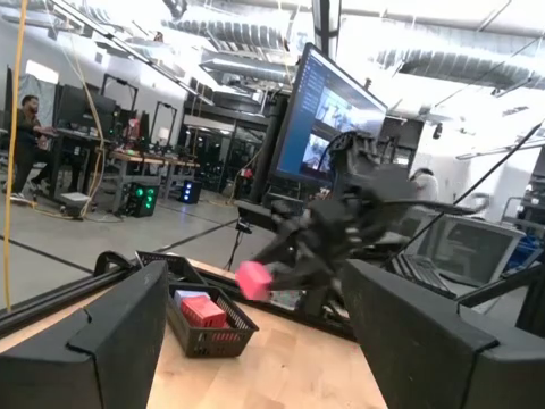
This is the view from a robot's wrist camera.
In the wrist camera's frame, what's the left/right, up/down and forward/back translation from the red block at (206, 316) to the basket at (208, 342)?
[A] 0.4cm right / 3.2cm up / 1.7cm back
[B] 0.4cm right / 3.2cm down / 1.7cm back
B
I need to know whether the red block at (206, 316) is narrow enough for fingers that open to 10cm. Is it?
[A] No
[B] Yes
B
